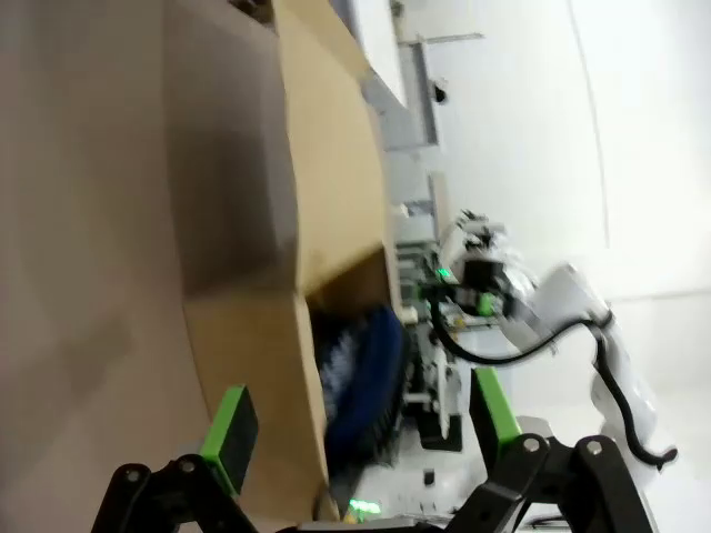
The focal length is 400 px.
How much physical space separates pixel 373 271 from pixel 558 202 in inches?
152.11

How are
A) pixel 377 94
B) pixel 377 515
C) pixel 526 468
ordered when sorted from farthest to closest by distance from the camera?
pixel 377 94 → pixel 377 515 → pixel 526 468

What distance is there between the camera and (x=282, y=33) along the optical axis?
0.205 m

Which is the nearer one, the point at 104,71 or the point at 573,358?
the point at 104,71

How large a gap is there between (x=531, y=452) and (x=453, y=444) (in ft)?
10.321

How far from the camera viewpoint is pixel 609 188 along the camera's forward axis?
3.452 meters

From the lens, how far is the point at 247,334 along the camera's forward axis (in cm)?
24.2

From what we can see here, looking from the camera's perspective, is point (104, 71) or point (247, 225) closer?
point (104, 71)

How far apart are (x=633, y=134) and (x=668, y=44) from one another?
1210mm

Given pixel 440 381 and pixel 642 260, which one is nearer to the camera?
pixel 440 381

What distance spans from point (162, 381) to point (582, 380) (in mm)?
4573

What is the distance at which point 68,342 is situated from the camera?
0.522 ft

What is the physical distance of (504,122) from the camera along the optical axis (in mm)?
3646

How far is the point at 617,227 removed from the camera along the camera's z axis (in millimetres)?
3498

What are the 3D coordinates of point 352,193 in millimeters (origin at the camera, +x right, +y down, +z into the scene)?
(-3, -65, 331)

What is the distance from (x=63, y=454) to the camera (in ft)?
0.470

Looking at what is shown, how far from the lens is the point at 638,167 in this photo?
10.781ft

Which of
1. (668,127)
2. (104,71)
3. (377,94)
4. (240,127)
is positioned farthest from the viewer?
(668,127)

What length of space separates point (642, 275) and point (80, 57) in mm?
4587

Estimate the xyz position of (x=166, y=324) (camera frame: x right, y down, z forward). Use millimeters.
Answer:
(-119, 33, 231)

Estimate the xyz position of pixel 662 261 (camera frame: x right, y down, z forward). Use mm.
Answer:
(3230, -113, 3371)

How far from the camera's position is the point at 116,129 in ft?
0.631

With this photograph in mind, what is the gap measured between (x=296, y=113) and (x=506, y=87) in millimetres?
4072
